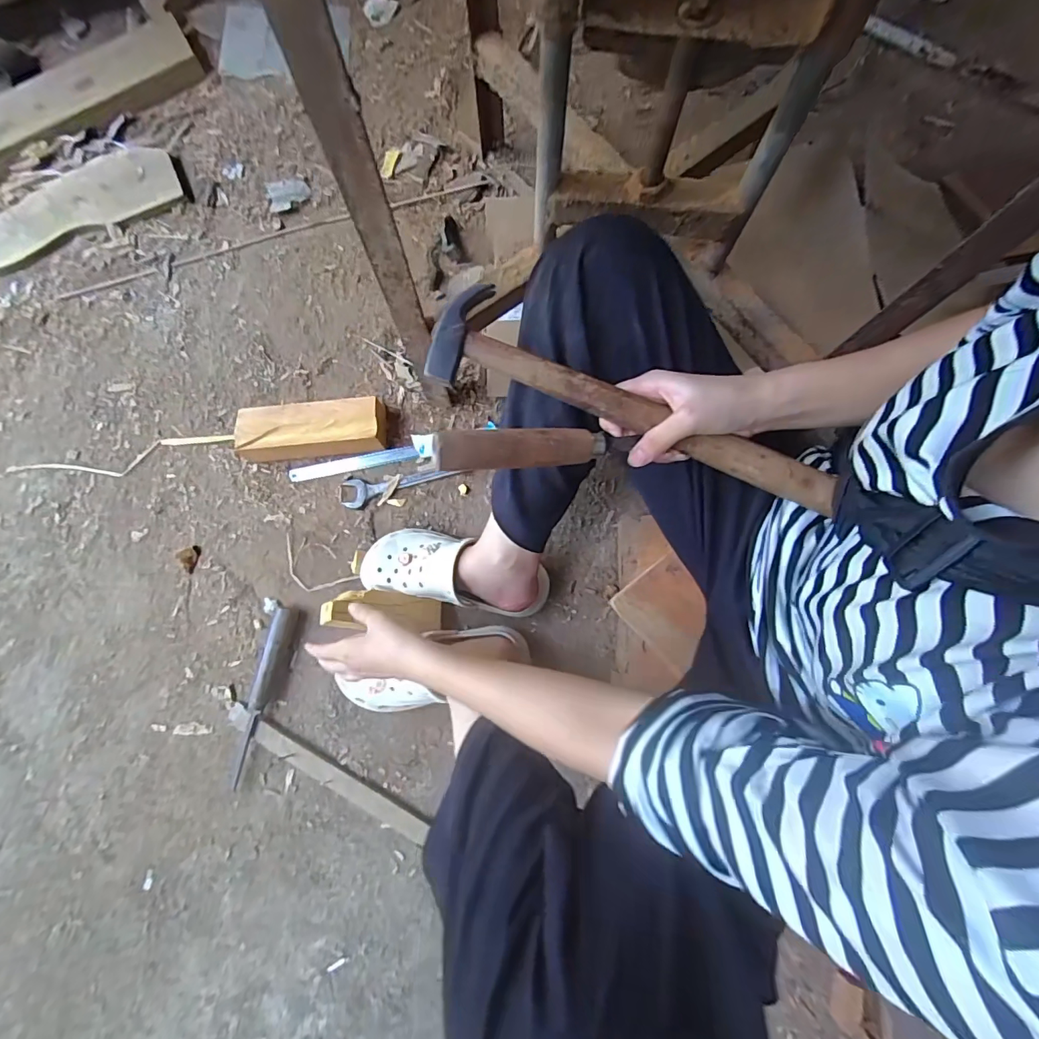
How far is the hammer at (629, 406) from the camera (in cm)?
39.2
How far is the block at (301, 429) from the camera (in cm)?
71.5
